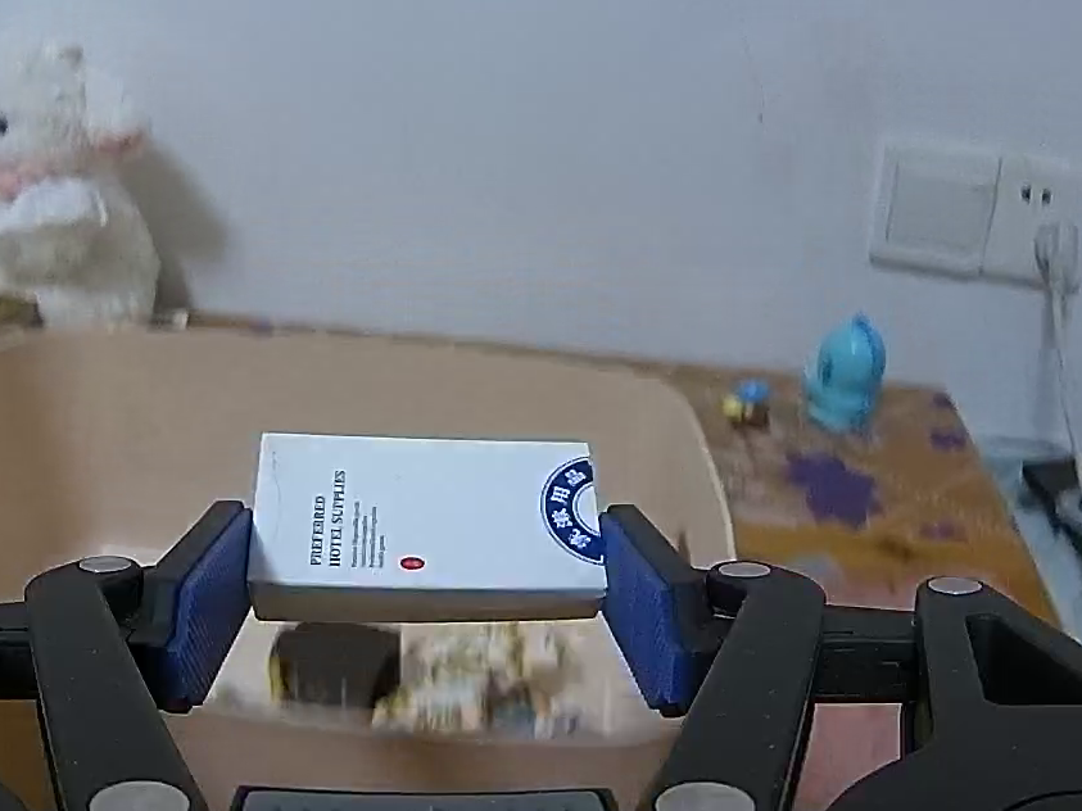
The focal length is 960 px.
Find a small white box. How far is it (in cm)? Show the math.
Pixel: (366, 525)
Edges: (424, 620), (429, 439)
Span in the image = sqrt((429 - 424)^2 + (620 - 439)^2) = 181 px
Real span: about 2.8 cm
Distance = focal length * real span / span in the image = 960 * 2.8 / 181 = 14.9 cm
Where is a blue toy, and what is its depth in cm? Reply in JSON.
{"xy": [843, 386], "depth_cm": 55.3}
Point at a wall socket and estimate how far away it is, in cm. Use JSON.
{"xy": [1036, 189], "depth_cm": 55.8}
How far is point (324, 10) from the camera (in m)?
0.619
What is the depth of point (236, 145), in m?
0.668
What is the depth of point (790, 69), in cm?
57.3
